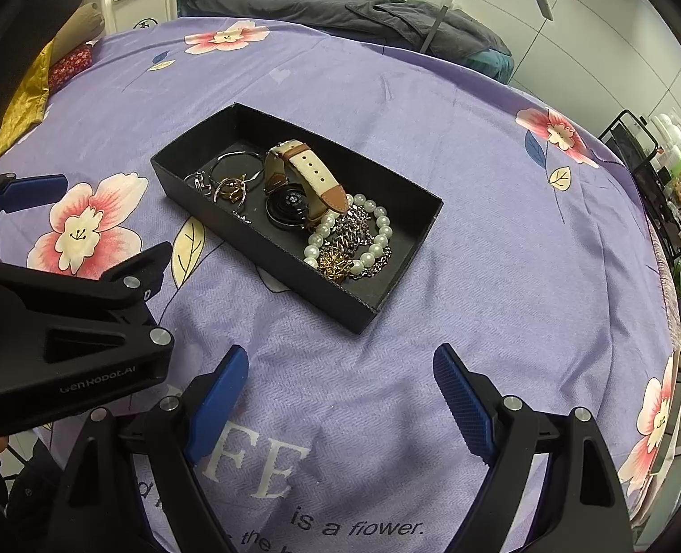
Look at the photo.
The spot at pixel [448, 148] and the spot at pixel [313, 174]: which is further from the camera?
That would be the spot at pixel [448, 148].
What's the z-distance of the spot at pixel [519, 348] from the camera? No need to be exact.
That's 17 cm.
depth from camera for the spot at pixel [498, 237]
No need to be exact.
That's 21 cm.
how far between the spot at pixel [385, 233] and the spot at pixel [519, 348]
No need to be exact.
Roughly 13 cm in a straight line.
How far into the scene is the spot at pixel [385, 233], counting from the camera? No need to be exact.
About 19 cm from the camera.
